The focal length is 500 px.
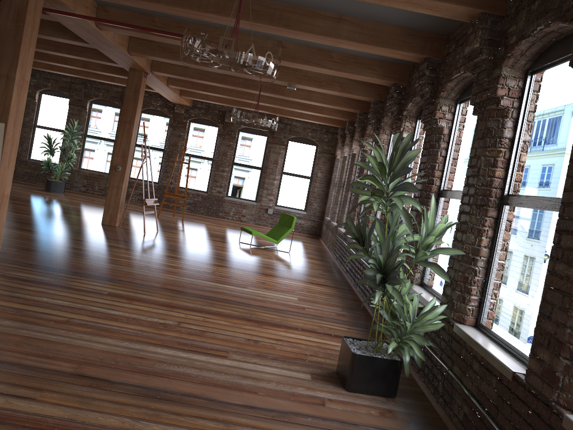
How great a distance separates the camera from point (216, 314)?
17.2ft

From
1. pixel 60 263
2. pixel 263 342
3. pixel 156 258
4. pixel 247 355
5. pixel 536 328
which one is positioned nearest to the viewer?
pixel 536 328

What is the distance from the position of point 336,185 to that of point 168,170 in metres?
4.91

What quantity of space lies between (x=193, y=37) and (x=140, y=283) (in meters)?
3.32

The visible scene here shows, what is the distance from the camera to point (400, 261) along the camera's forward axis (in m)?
3.87

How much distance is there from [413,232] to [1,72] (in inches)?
187

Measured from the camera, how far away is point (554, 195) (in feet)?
10.4

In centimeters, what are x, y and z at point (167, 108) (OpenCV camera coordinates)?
(-346, -244, 1444)

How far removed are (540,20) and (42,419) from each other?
12.8 feet

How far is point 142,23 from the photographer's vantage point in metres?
6.73

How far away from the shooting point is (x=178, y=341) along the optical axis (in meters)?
4.25

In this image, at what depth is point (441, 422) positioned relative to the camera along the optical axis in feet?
12.0

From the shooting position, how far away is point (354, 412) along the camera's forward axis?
354 cm

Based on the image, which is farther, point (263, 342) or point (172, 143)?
point (172, 143)

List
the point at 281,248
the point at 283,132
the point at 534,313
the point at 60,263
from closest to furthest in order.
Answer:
the point at 534,313
the point at 60,263
the point at 281,248
the point at 283,132

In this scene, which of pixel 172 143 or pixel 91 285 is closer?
pixel 91 285

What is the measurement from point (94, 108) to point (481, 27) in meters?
13.0

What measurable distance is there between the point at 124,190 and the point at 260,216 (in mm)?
5431

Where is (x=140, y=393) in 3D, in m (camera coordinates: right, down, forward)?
(-0.95, 1.31, 3.22)

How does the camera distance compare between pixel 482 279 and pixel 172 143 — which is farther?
pixel 172 143

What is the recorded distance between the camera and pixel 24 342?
3651 mm

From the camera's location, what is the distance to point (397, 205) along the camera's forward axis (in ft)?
12.5

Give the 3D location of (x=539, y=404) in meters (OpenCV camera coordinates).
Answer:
(1.32, 1.11, 2.59)
